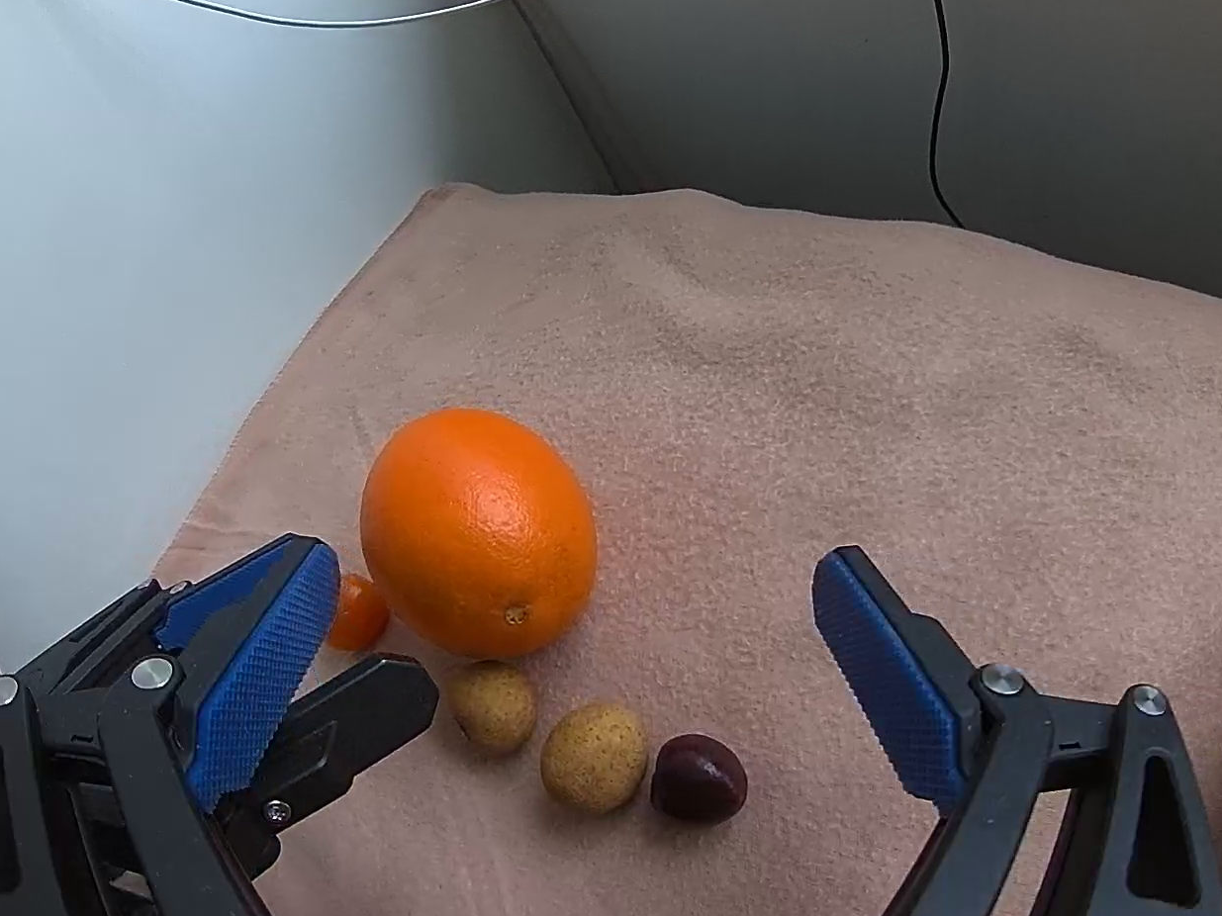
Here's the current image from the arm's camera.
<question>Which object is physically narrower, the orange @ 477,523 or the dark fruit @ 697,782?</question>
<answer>The dark fruit</answer>
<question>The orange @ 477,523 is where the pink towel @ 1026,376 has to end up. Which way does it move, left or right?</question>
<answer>Left</answer>
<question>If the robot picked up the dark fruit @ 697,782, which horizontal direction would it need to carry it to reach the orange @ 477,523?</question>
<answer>Left</answer>
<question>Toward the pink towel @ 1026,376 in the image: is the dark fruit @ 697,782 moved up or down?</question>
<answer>Up</answer>
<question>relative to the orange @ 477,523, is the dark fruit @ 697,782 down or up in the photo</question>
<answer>Down</answer>
